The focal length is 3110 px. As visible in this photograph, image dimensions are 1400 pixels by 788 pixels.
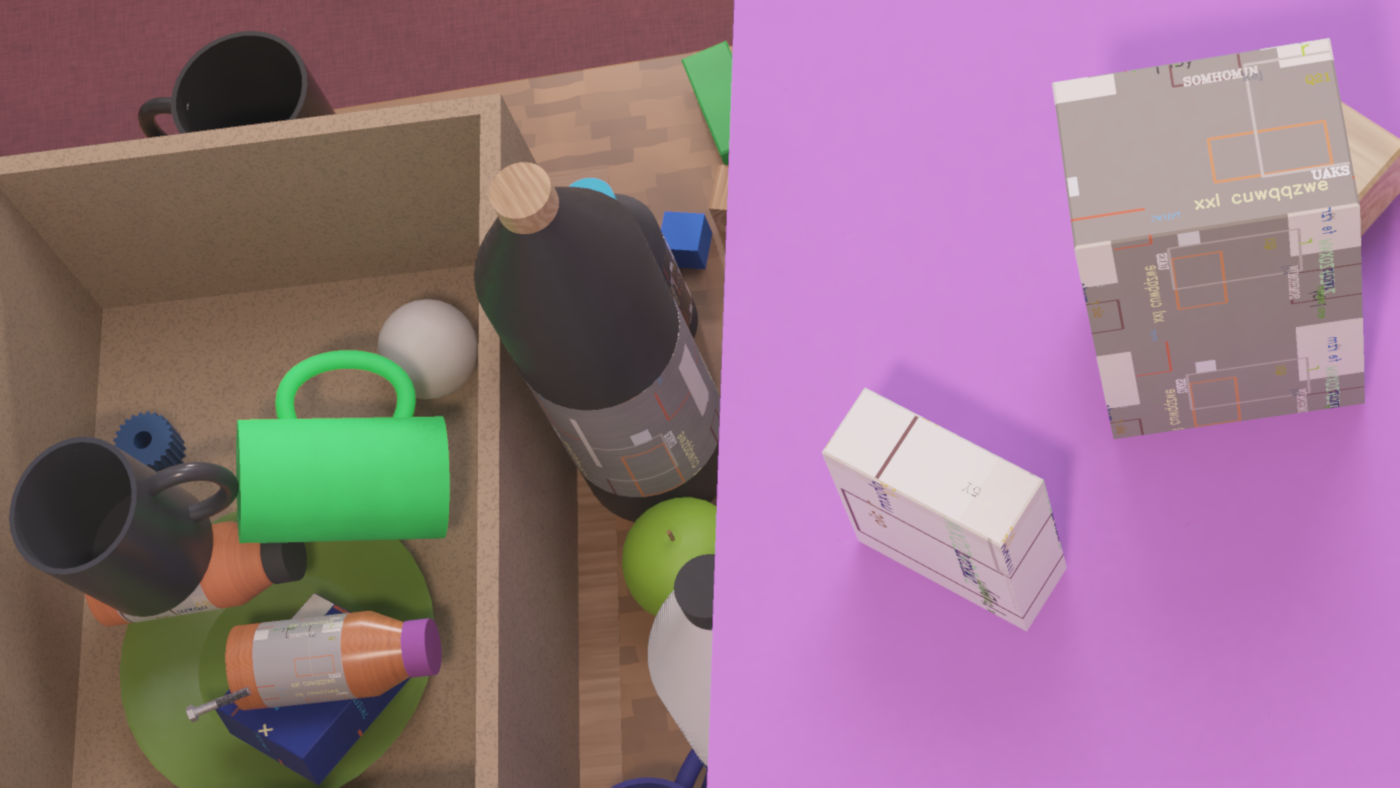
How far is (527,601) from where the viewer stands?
159.7 centimetres

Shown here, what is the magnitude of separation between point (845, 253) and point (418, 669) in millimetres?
533

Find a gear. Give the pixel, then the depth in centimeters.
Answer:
(151, 441), 178.2 centimeters

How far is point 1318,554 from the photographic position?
1087mm

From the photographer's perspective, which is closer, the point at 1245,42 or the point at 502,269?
the point at 1245,42

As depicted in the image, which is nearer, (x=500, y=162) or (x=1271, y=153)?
(x=1271, y=153)

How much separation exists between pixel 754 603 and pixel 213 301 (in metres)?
0.792

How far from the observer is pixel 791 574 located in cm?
112.4

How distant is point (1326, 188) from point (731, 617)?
10.89 inches

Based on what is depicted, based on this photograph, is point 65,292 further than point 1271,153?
Yes

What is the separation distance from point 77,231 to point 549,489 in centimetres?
32.1

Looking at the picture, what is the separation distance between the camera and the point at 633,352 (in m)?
1.551

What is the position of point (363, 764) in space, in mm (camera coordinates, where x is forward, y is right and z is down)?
(1673, -181, 199)

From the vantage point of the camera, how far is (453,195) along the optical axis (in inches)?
68.41

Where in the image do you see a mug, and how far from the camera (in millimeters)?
[93, 510], 1692 millimeters

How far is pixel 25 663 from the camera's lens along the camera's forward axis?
5.515ft

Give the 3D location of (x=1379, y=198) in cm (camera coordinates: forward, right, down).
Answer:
(112.3, 24.5, -7.1)

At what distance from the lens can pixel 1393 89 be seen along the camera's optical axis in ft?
3.794

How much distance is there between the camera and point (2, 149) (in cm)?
273.1
